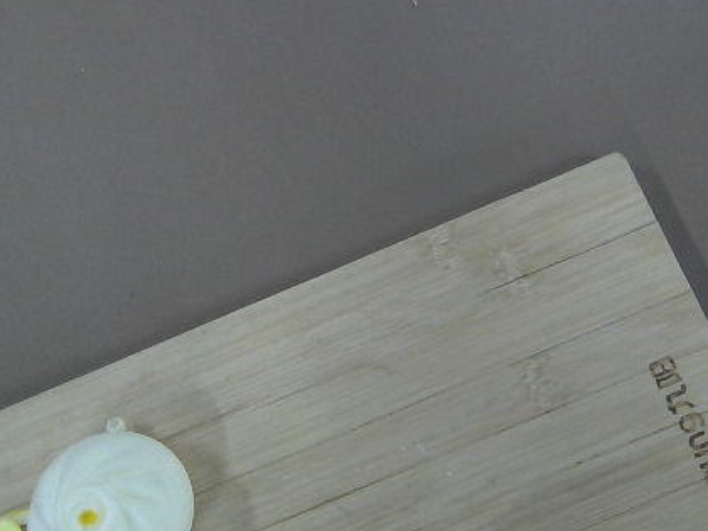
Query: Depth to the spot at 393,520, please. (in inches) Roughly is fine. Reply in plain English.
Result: Around 12 inches.
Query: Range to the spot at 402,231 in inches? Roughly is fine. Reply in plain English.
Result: About 14 inches.
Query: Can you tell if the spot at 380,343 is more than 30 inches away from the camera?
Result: No.
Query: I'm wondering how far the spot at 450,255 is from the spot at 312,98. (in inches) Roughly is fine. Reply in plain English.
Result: That's roughly 4 inches.
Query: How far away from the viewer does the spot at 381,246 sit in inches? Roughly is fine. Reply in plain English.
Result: Depth: 14 inches.
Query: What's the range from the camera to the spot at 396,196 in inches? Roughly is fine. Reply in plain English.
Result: Somewhere near 14 inches.
